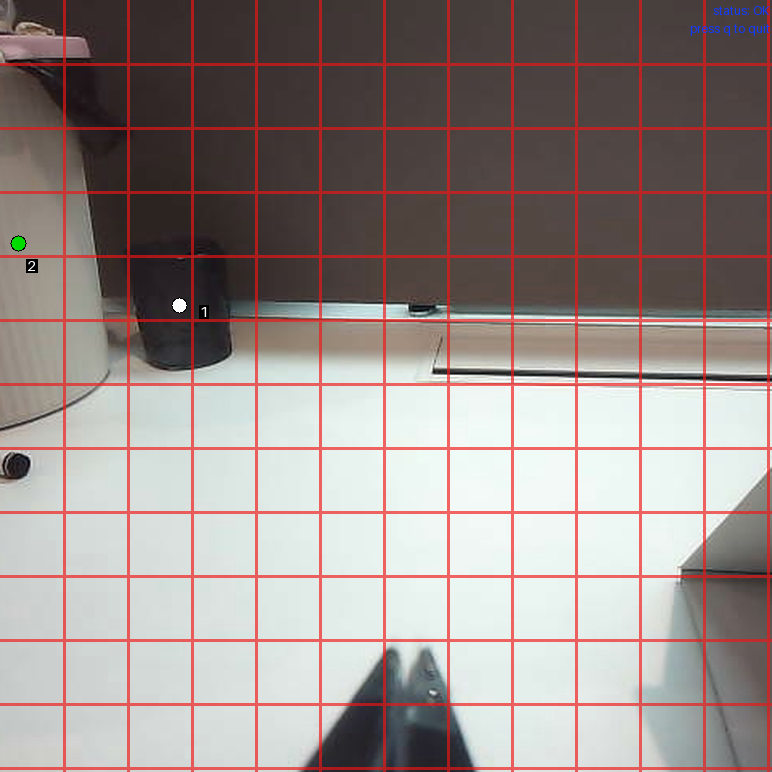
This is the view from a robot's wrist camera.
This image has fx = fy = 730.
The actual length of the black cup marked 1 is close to 4.4 inches.
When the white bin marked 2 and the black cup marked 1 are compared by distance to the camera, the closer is the white bin.
